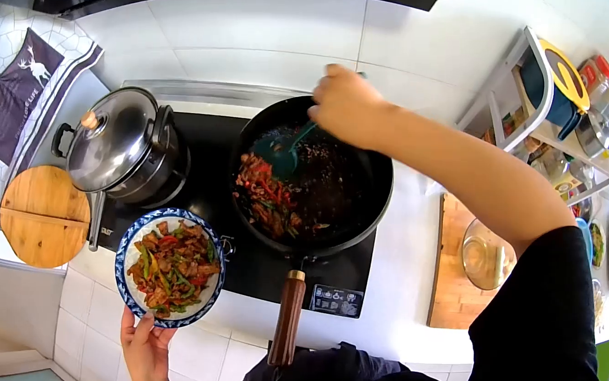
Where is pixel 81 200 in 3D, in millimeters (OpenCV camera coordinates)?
(-592, 27, 579)

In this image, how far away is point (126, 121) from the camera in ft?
1.575

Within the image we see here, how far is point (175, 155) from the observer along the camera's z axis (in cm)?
57.6

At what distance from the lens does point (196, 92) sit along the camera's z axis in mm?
792

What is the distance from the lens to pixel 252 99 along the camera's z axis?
0.755 m

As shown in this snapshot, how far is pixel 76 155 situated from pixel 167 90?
0.471 m

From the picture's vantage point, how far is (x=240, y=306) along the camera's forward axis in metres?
1.276

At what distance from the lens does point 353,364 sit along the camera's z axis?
0.401m

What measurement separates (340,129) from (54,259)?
762mm

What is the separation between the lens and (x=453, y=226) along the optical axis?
603 millimetres

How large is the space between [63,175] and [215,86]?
1.666ft

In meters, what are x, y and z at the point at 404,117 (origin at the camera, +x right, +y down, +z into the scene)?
(0.106, -0.075, 0.273)

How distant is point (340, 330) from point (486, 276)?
1.246ft

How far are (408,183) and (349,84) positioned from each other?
17.74 inches

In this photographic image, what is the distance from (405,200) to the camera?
2.181 feet

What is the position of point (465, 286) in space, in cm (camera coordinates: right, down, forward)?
(39.6, 22.4, 56.9)

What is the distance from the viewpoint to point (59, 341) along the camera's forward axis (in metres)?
1.062

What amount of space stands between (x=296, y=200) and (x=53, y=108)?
69.5cm
